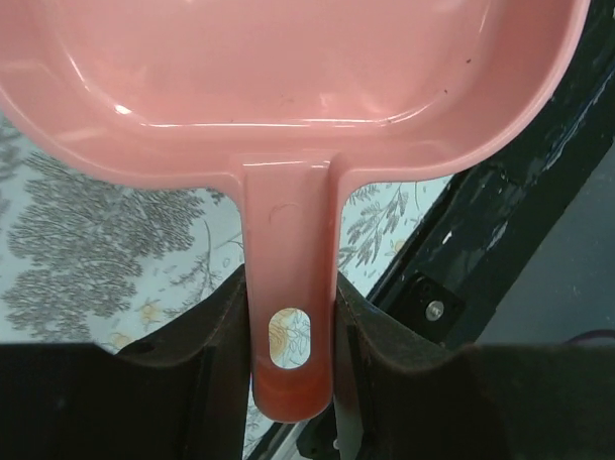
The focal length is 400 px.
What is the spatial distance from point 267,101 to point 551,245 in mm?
381

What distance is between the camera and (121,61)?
10.7 cm

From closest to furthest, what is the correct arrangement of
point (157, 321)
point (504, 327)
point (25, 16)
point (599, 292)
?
point (25, 16)
point (157, 321)
point (504, 327)
point (599, 292)

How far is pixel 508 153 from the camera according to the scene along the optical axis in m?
0.347

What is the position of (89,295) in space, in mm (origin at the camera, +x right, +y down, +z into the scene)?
(-145, 43, 257)

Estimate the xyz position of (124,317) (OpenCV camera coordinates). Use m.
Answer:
(-0.127, 0.060, 0.269)

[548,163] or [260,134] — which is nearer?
[260,134]

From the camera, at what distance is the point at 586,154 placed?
1.229 ft

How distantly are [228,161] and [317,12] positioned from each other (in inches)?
1.95

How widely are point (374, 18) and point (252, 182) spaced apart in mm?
58

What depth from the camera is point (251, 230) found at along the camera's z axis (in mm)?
108

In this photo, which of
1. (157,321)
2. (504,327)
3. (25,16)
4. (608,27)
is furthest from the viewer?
(504,327)

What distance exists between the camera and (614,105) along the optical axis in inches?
14.50

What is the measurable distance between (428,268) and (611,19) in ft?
0.857

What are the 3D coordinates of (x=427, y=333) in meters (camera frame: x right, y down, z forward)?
(0.110, 0.095, 0.367)

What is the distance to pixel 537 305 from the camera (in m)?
0.416

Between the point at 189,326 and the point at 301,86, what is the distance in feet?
0.244

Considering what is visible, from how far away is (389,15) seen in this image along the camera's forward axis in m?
0.111

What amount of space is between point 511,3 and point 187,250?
0.745 feet

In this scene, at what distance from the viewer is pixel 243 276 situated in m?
0.127

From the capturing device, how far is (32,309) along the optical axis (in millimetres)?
247

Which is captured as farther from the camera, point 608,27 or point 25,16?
point 608,27
